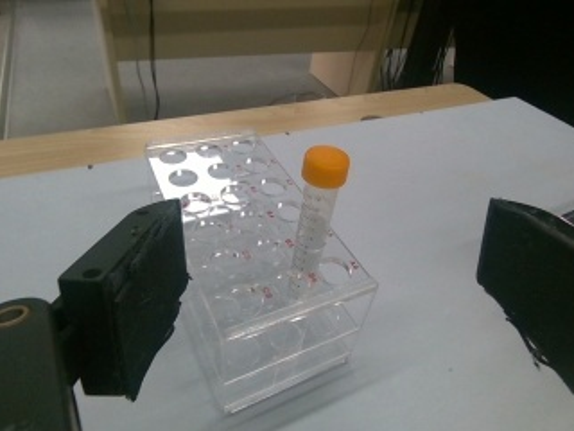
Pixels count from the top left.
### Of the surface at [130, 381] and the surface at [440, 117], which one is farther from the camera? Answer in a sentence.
Given the surface at [440, 117] and the surface at [130, 381], the farther one from the lens is the surface at [440, 117].

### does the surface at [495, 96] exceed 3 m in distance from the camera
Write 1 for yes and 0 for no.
0

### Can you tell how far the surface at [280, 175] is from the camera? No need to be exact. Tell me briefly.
The depth of the surface at [280, 175] is 0.25 m.

